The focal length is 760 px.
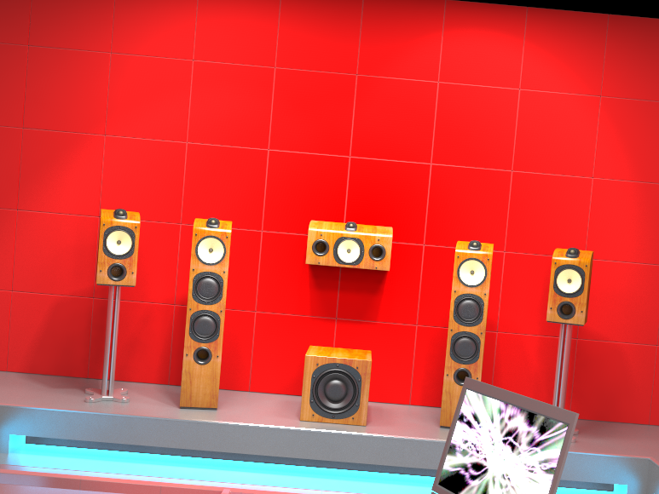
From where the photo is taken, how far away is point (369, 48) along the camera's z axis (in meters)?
4.63

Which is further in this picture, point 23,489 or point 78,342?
point 78,342

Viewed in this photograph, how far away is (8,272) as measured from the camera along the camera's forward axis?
4.75 metres

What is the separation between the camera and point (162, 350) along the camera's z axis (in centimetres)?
471

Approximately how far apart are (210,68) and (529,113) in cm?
196

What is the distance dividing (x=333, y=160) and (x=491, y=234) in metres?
1.07

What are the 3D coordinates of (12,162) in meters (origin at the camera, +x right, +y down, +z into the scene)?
(-1.93, -0.52, 4.74)

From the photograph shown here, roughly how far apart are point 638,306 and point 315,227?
206 centimetres

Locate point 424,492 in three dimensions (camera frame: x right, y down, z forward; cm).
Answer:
(48, 125, 379)

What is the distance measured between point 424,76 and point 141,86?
173 cm

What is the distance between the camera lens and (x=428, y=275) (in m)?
4.63

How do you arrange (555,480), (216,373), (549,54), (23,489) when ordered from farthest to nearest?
(549,54)
(216,373)
(23,489)
(555,480)

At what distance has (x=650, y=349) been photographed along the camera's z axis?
4577 mm

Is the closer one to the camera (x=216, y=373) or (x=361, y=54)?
(x=216, y=373)

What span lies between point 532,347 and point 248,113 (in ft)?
7.42

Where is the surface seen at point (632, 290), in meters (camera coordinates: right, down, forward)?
(1.87, 0.27, 4.58)

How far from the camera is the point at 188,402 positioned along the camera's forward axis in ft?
13.6

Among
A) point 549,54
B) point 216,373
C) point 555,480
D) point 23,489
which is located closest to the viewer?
point 555,480

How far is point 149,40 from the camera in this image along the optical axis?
4692mm

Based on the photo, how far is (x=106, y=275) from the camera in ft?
13.6

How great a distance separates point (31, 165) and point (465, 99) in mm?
2680

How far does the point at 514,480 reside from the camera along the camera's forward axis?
1455 millimetres

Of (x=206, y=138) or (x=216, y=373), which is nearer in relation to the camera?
(x=216, y=373)
